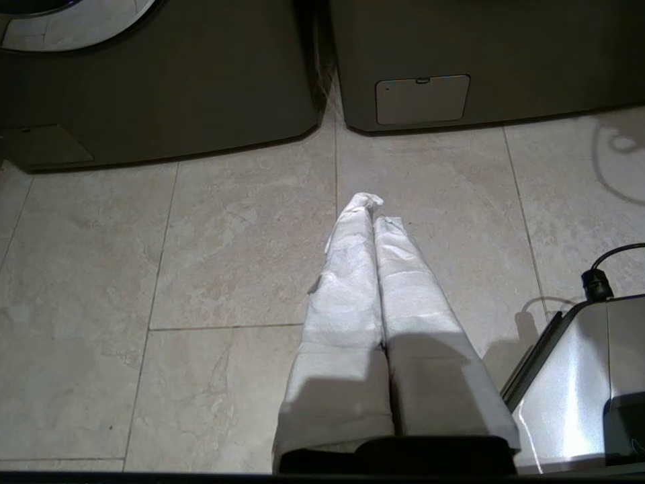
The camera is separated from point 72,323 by 34.6in.
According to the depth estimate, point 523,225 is 31.8in from the camera.
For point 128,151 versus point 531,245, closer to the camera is point 531,245.
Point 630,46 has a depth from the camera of 29.1in.
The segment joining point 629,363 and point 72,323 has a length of 36.4in.
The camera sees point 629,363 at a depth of 17.2in.
